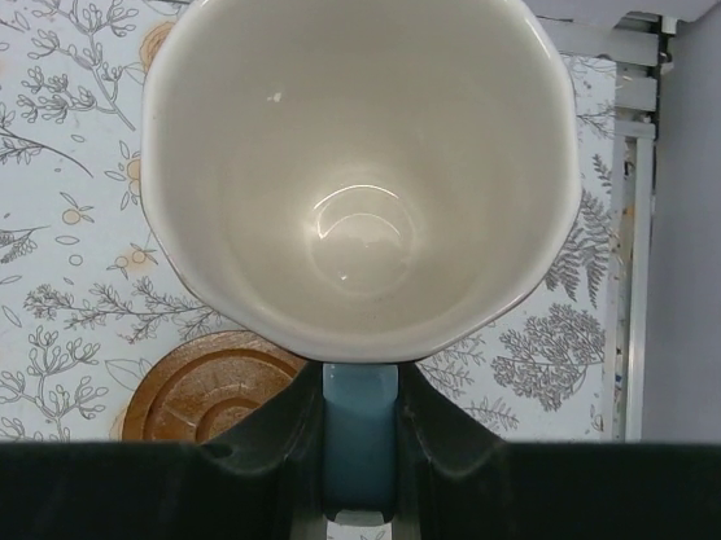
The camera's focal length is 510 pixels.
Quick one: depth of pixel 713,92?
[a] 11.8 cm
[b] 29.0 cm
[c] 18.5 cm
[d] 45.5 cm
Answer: [b]
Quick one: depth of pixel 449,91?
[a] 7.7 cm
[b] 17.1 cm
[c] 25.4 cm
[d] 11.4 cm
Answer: [d]
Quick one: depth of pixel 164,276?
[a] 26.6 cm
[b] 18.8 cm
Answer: [a]
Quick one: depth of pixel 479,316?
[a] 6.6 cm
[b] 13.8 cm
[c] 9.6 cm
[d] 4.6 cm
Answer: [c]
